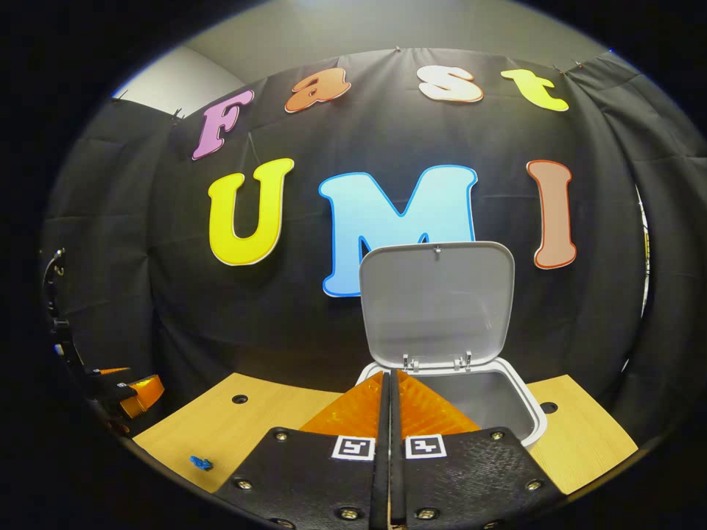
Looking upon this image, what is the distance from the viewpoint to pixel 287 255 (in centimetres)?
56.8

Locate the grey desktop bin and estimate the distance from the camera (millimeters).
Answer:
(528, 423), 138 millimeters

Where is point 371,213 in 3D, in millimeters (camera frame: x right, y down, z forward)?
(35, -120, 479)

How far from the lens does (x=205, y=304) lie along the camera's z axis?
68.9 centimetres

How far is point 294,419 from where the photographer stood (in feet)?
1.657

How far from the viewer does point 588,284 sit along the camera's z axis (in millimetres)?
405

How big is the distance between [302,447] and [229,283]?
0.677 meters

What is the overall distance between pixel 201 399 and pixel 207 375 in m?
0.241

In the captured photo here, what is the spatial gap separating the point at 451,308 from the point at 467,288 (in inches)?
1.32

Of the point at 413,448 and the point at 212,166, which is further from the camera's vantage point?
the point at 212,166

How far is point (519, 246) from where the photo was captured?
430 mm

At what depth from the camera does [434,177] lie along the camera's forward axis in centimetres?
44.1

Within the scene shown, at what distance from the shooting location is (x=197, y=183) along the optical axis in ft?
2.157

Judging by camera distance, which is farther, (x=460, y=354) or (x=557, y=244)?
(x=557, y=244)

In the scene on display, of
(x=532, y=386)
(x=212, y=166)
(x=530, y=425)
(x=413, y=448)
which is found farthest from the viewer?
(x=212, y=166)

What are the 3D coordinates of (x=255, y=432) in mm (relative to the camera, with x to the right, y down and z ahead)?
(-273, 468, 435)

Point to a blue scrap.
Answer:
(201,463)

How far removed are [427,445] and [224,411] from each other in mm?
753

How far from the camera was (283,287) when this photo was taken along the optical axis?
1.918 feet
